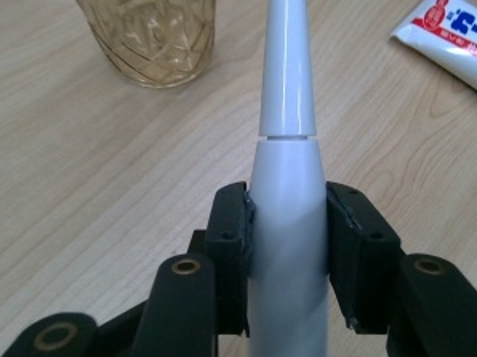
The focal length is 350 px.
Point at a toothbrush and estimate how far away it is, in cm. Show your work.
Position in the image: (288, 268)
Opposite edges: (250, 192), (325, 192)
Size in the image = 325 − 250 = 75 px
Physical size ≈ 2.0 cm
Distance = focal length × physical size / size in the image = 350 × 2.0 / 75 = 9.3 cm
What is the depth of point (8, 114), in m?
0.21
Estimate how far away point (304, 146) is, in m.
0.09
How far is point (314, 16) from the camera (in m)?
0.25
